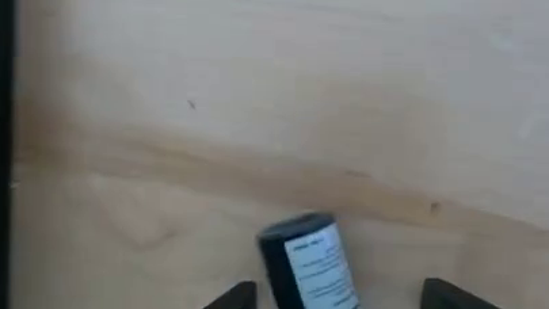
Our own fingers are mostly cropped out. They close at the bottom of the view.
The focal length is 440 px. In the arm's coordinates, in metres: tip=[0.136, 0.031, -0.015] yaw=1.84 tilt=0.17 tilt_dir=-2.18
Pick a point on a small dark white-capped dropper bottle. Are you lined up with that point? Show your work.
Small dark white-capped dropper bottle: pixel (316, 308)
Where the gripper would land: (339, 295)
Error right in the picture: about -0.005 m
Error up in the picture: about 0.004 m
Picture right, in the arm's axes = (cos(yaw), sin(yaw)) = (cos(1.84), sin(1.84)) = (-0.266, 0.964)
Picture up, in the arm's axes = (-sin(yaw), cos(yaw)) = (-0.964, -0.266)
Move = error right * picture right + error up * picture up = -0.005 * (-0.266, 0.964) + 0.004 * (-0.964, -0.266) = (-0.003, -0.006) m
Goal = tip + move = (0.136, 0.031) + (-0.003, -0.006) = (0.133, 0.025) m
Length of the move = sqrt((-0.003)^2 + (-0.006)^2) = 0.007 m
Lined up (within 0.02 m)? 0.007 < 0.02, so yes
